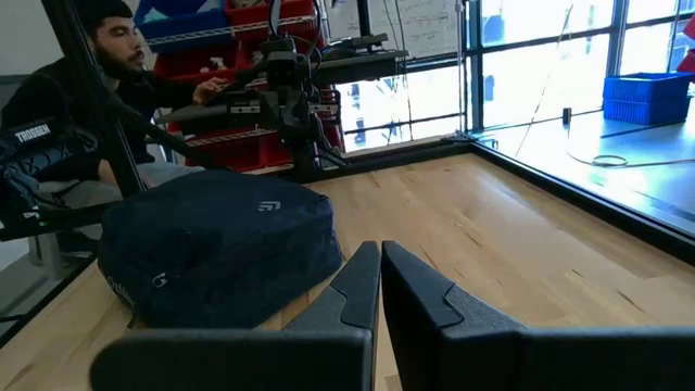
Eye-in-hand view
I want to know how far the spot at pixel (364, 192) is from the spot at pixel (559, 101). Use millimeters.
roughly 3056mm
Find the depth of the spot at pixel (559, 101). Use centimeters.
roughly 299.5cm
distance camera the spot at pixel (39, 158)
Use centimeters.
roughly 78.0cm
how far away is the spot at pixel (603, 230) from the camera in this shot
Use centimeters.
roughly 41.7cm
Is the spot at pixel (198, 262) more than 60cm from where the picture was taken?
nope
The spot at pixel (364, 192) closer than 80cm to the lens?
yep
